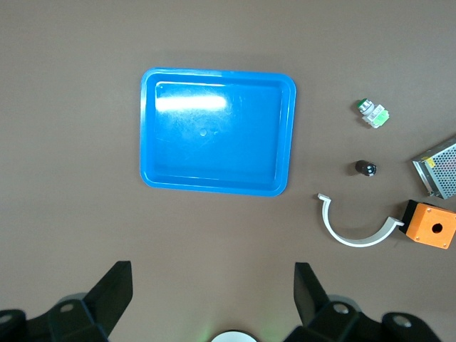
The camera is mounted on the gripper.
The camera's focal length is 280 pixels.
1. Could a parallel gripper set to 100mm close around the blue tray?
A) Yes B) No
B
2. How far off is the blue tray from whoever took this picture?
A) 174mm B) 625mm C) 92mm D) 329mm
B
